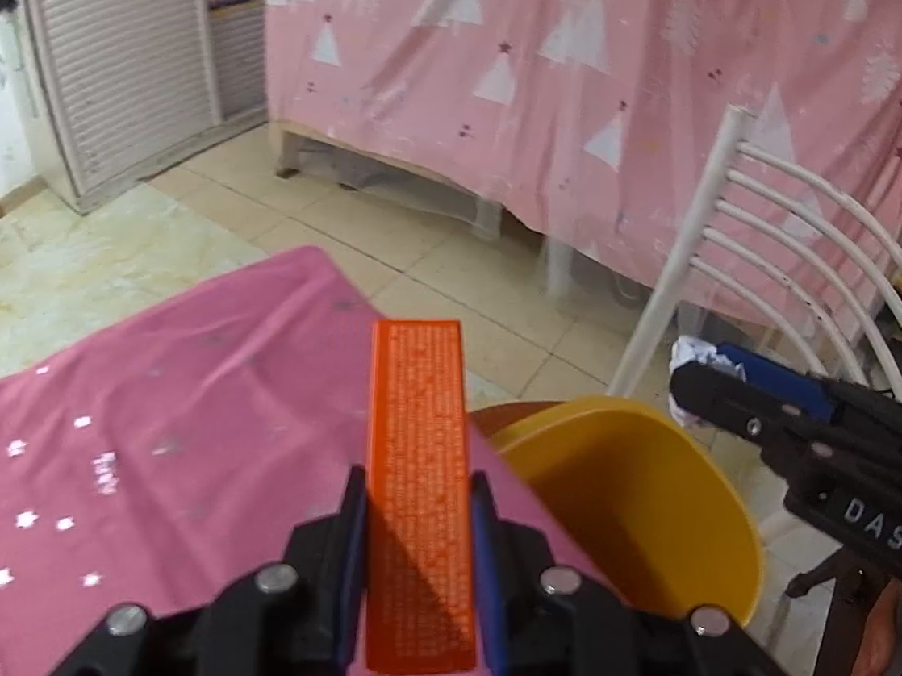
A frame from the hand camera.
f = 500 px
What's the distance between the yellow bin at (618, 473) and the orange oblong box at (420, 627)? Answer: Somewhere around 15.0 inches.
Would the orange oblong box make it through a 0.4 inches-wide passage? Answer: No
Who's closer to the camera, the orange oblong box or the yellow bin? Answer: I'd say the orange oblong box.
